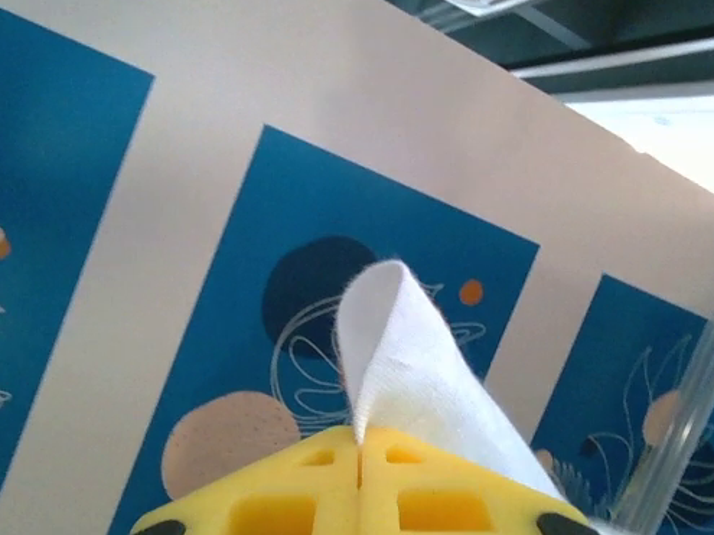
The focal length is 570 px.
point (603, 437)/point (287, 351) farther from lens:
point (603, 437)
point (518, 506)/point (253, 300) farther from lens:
point (253, 300)
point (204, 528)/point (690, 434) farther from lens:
point (690, 434)
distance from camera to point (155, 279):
0.619 m
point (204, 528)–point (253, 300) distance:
0.608 m
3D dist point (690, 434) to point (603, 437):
0.151 m
